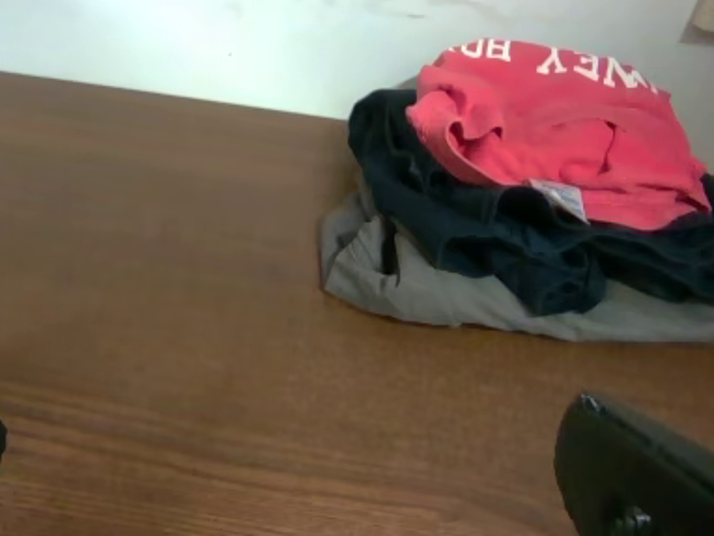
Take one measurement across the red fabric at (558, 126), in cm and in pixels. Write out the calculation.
Physical span ≈ 19.4 cm
Edge pixels: (420, 85), (703, 169)
Span in pixels = √((703 − 420)² + (169 − 85)²) = 295 px
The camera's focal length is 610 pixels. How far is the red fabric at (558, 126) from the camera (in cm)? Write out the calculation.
Distance from the camera = focal length × physical span / span in pixels = 610 × 19.4 / 295 = 40.1 cm
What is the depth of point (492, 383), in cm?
33.5
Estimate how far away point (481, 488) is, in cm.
27.9
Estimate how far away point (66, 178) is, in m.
0.467
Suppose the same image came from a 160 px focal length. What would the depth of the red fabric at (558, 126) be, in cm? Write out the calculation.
Distance from the camera = focal length × physical span / span in pixels = 160 × 19.4 / 295 = 10.5 cm
